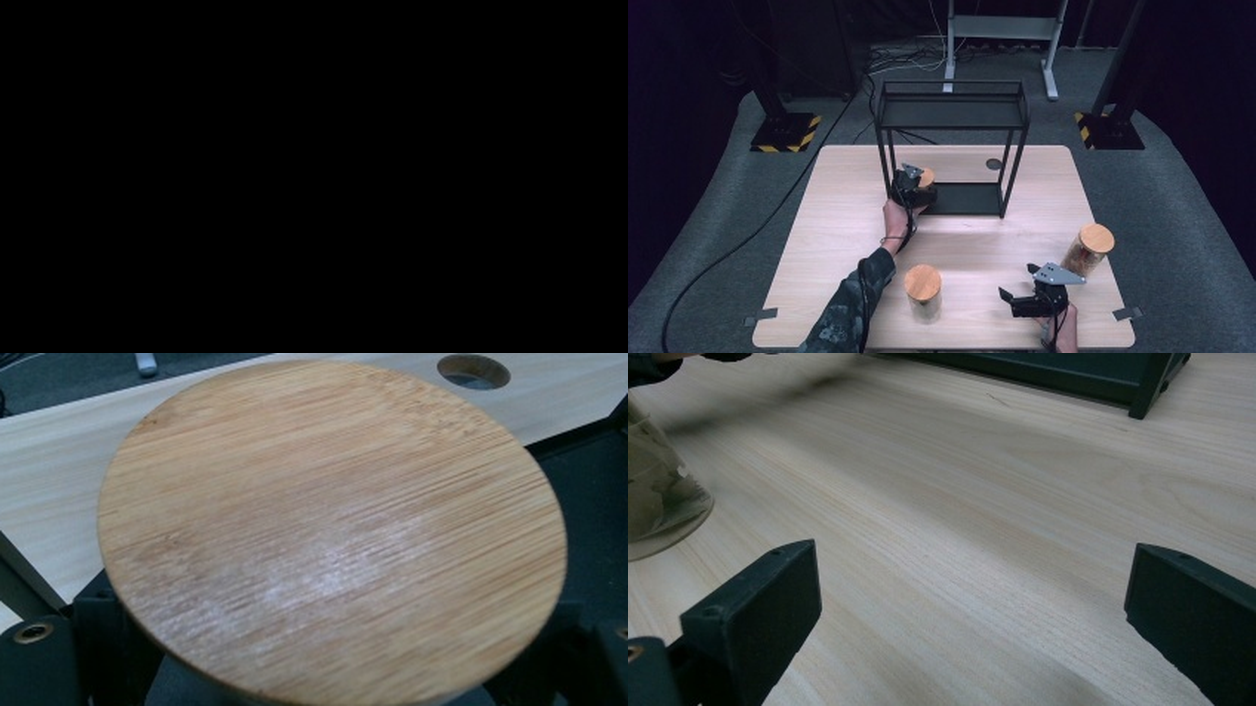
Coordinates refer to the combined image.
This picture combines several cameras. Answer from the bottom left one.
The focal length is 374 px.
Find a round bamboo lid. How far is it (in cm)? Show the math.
Position in the image: (327, 534)
Opposite edges: (108, 472), (555, 603)
Span in pixels = sqrt((555 - 108)^2 + (603 - 472)^2) = 466 px
True span ≈ 5.6 cm
Distance = focal length * true span / span in pixels = 374 * 5.6 / 466 = 4.5 cm
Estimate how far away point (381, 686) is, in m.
0.034
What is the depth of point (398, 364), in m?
0.277
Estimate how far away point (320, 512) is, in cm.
4.6
